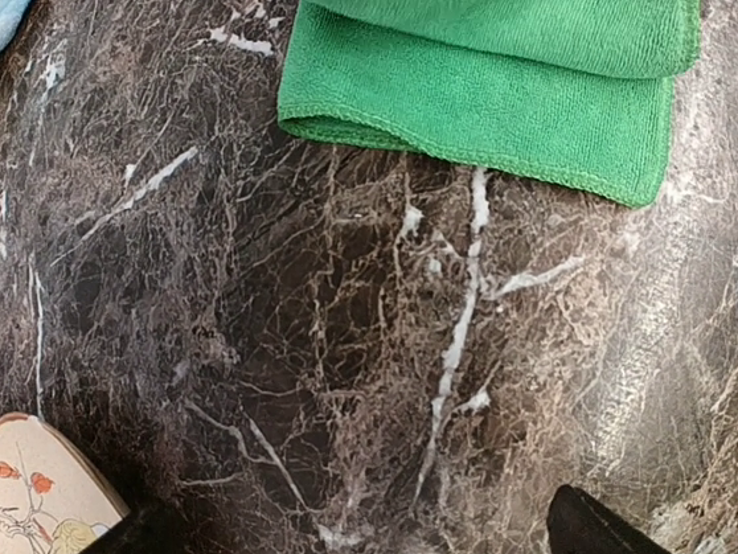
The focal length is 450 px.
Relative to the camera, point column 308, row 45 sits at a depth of 6.1in.
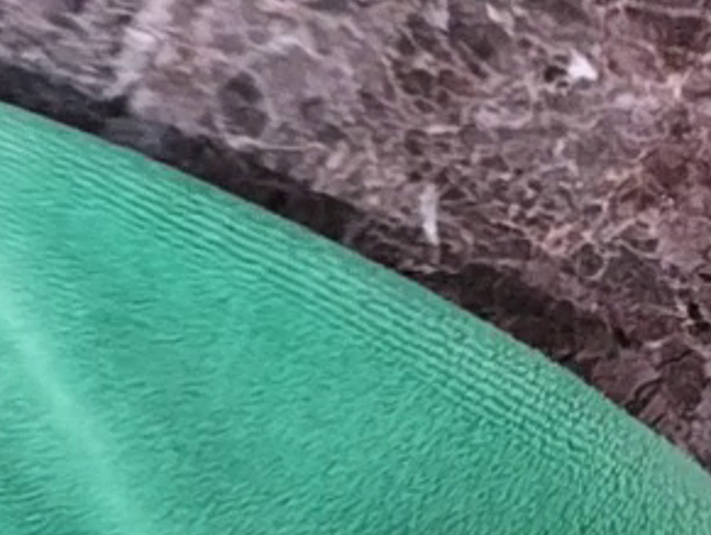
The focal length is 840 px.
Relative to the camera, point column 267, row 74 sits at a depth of 5.1in.
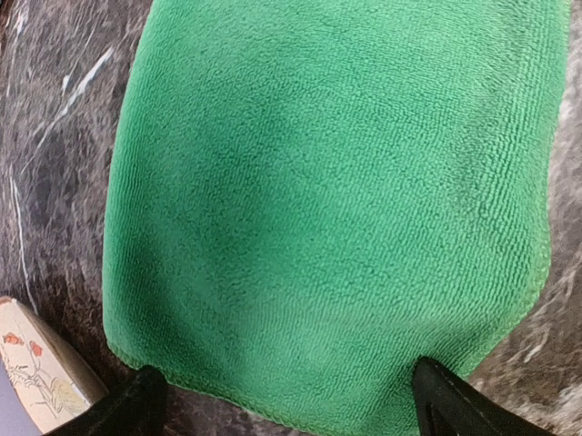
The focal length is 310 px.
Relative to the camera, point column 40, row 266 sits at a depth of 6.5in.
